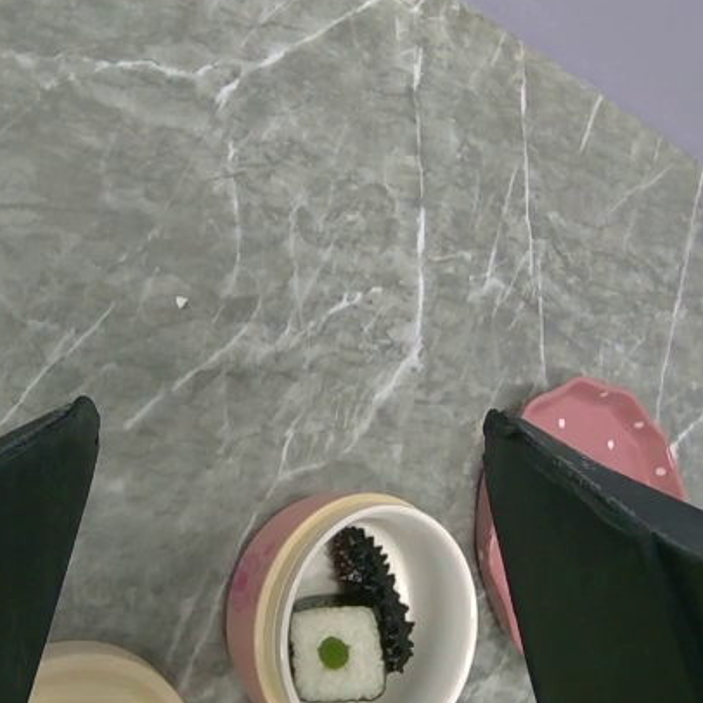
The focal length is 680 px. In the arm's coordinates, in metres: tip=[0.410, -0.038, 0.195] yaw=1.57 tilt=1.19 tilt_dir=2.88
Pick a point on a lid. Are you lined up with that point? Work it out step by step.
Lid: at (99, 698)
Where the gripper would land if it went straight down: (84, 456)
Error right in the picture ~ 0.010 m
Error up in the picture ~ -0.097 m
Picture right, in the arm's axes = (cos(yaw), sin(yaw)) = (cos(1.57), sin(1.57)) = (0.001, 1.000)
Picture up, in the arm's axes = (-sin(yaw), cos(yaw)) = (-1.000, 0.001)
Move = error right * picture right + error up * picture up = 0.010 * (0.001, 1.000) + (-0.097) * (-1.000, 0.001) = (0.097, 0.010) m
Target = tip + move = (0.410, -0.038) + (0.097, 0.010) = (0.507, -0.028) m
Distance to move = sqrt(0.097**2 + 0.010**2) = 0.098 m
Lined up (within 0.02 m)? 0.098 >= 0.02, so no
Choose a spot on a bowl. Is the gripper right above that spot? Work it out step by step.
Bowl: at (284, 568)
Where the gripper would land if it went straight down: (84, 456)
Error right in the picture ~ 0.077 m
Error up in the picture ~ -0.046 m
Picture right, in the arm's axes = (cos(yaw), sin(yaw)) = (cos(1.57), sin(1.57)) = (0.001, 1.000)
Picture up, in the arm's axes = (-sin(yaw), cos(yaw)) = (-1.000, 0.001)
Move = error right * picture right + error up * picture up = 0.077 * (0.001, 1.000) + (-0.046) * (-1.000, 0.001) = (0.046, 0.077) m
Target = tip + move = (0.410, -0.038) + (0.046, 0.077) = (0.456, 0.039) m
Distance to move = sqrt(0.046**2 + 0.077**2) = 0.090 m
Lined up (within 0.02 m)? 0.090 >= 0.02, so no
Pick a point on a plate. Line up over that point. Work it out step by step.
Plate: at (591, 414)
Where the gripper would land if it went straight down: (84, 456)
Error right in the picture ~ 0.334 m
Error up in the picture ~ 0.041 m
Picture right, in the arm's axes = (cos(yaw), sin(yaw)) = (cos(1.57), sin(1.57)) = (0.001, 1.000)
Picture up, in the arm's axes = (-sin(yaw), cos(yaw)) = (-1.000, 0.001)
Move = error right * picture right + error up * picture up = 0.334 * (0.001, 1.000) + 0.041 * (-1.000, 0.001) = (-0.041, 0.334) m
Target = tip + move = (0.410, -0.038) + (-0.041, 0.334) = (0.369, 0.296) m
Distance to move = sqrt((-0.041)**2 + 0.334**2) = 0.337 m
Lined up before moving (within 0.02 m)? 0.337 >= 0.02, so no
